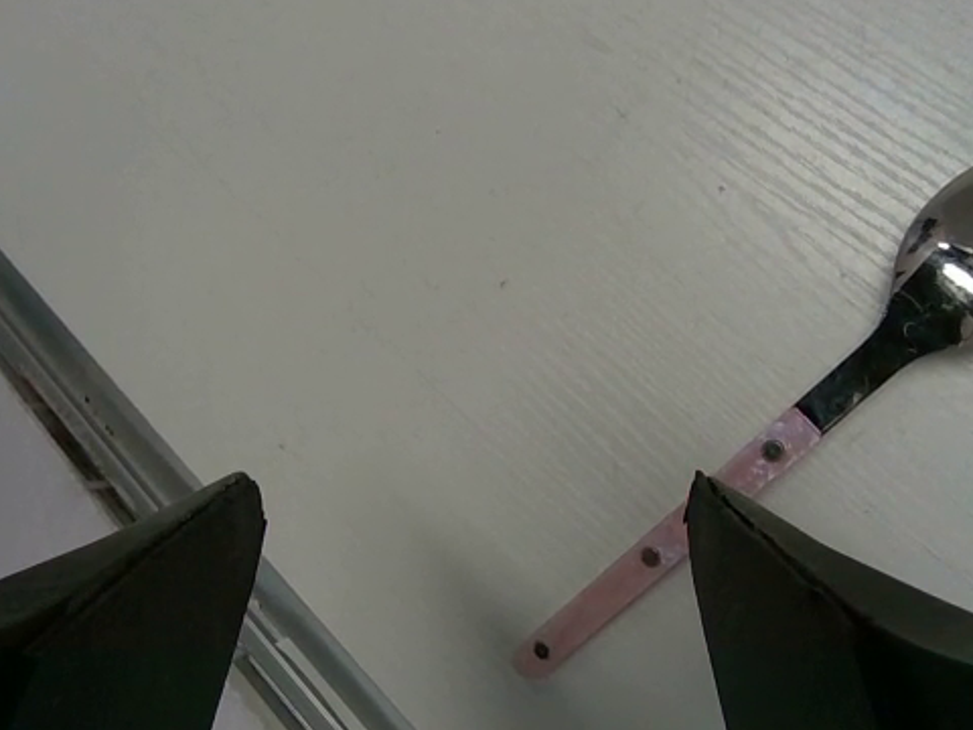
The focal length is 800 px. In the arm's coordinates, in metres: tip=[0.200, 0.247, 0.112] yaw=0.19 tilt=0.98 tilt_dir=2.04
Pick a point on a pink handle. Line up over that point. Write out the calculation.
Pink handle: pixel (761, 463)
Where the gripper would land: (611, 472)
Offset right in the image ≈ 0.044 m
Offset up in the image ≈ 0.004 m
Image right, in the arm's axes = (cos(yaw), sin(yaw)) = (cos(0.19), sin(0.19)) = (0.982, 0.189)
Image up, in the arm's axes = (-sin(yaw), cos(yaw)) = (-0.189, 0.982)
Move = offset right × image right + offset up × image up = 0.044 × (0.982, 0.189) + 0.004 × (-0.189, 0.982) = (0.042, 0.012) m
Target = tip + move = (0.200, 0.247) + (0.042, 0.012) = (0.242, 0.259) m
Distance to move = √(0.042² + 0.012²) = 0.044 m
Already lined up (within 0.02 m)? 0.044 ≥ 0.02, so no
